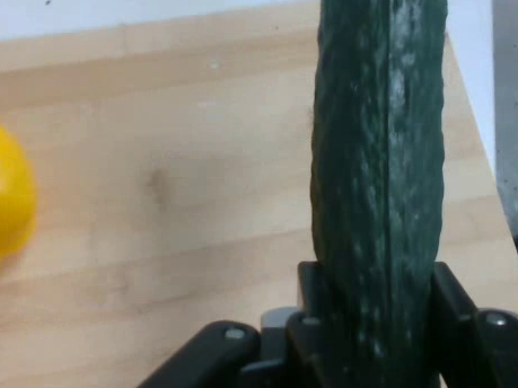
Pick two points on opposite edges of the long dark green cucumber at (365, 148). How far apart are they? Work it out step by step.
Physical size ≈ 3.2 cm
Edge pixels: (311, 147), (443, 151)
Size in pixels = √((443 - 311)² + (151 - 147)²) = 132 px
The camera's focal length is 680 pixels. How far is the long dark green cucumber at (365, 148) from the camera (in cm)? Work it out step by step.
Distance = focal length × physical size / size in pixels = 680 × 3.2 / 132 = 16.5 cm
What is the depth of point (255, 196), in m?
0.376
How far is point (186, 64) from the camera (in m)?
0.397
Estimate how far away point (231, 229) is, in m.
0.369
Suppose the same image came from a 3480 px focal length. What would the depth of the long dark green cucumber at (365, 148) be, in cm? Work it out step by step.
Distance = focal length × physical size / size in pixels = 3480 × 3.2 / 132 = 84.4 cm
